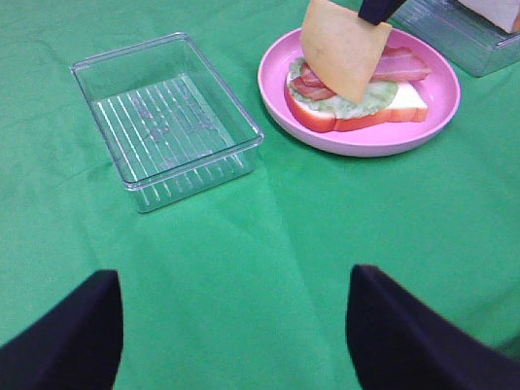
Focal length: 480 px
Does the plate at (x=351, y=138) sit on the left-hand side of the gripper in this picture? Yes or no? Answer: No
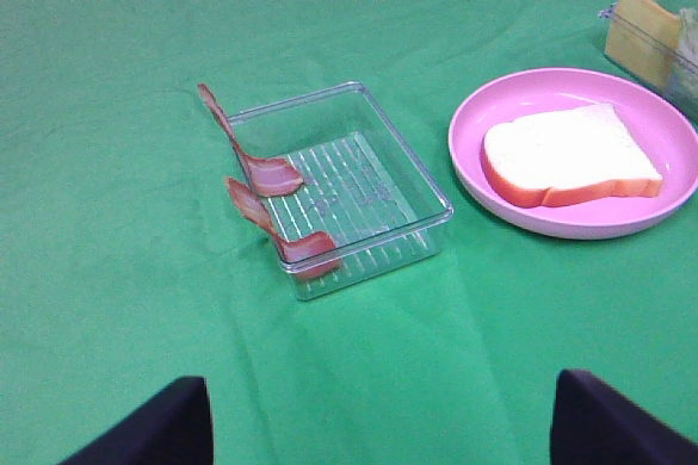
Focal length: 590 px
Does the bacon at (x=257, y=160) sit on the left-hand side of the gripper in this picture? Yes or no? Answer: Yes
